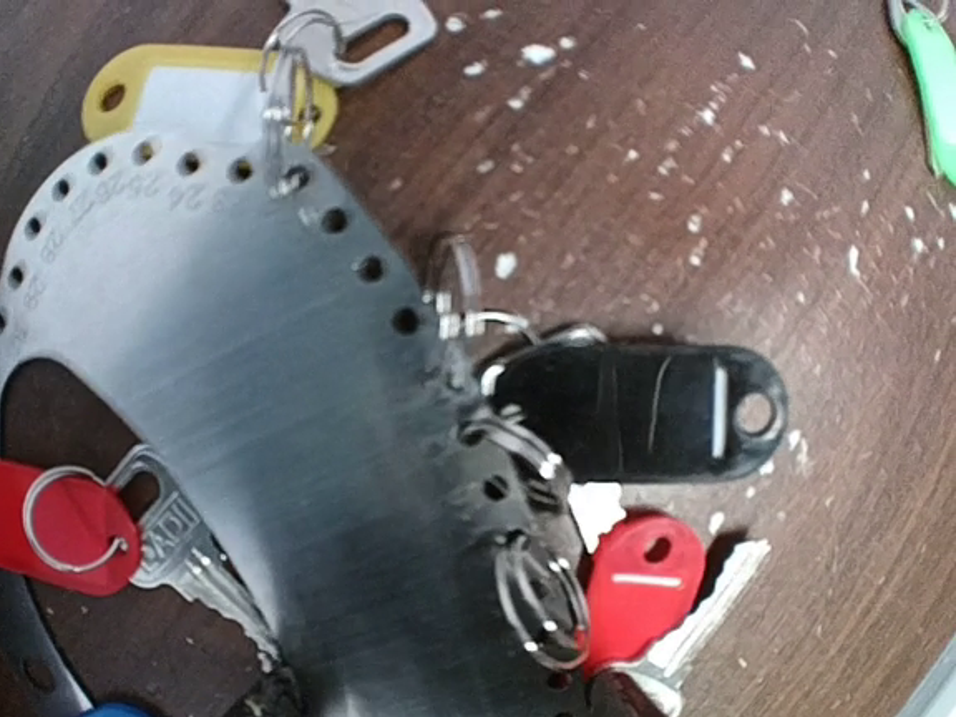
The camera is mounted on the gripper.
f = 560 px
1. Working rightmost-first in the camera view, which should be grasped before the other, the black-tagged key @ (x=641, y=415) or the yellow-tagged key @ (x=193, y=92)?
the black-tagged key
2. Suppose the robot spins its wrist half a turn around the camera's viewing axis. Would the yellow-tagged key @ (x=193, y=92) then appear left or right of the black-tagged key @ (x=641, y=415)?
right
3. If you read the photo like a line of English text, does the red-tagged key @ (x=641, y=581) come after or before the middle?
after
